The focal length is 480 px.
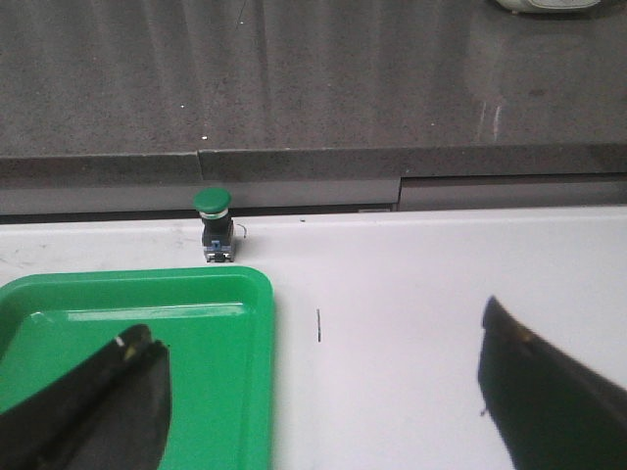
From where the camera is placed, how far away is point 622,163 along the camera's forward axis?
0.54 meters

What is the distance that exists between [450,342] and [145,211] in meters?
0.38

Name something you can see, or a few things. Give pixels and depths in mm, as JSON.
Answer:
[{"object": "green button", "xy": [215, 225], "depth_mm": 491}]

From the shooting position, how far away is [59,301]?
0.46 m

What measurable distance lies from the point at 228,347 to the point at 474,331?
224 millimetres

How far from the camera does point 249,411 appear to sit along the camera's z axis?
0.36 meters

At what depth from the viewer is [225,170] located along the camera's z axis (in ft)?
1.74

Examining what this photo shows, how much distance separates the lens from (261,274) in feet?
1.51

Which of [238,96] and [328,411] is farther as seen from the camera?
[238,96]

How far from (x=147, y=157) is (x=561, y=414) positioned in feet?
1.62

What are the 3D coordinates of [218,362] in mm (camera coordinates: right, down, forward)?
(-80, 121, 421)

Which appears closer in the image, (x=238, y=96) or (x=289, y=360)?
(x=289, y=360)

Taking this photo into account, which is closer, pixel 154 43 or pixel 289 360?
pixel 289 360

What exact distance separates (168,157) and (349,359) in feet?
0.92

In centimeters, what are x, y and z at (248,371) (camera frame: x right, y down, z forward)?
(-5.3, 12.6, 41.1)

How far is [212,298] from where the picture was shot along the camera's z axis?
0.47 m

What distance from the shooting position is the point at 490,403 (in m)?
0.11

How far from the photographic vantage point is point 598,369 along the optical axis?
1.354 ft
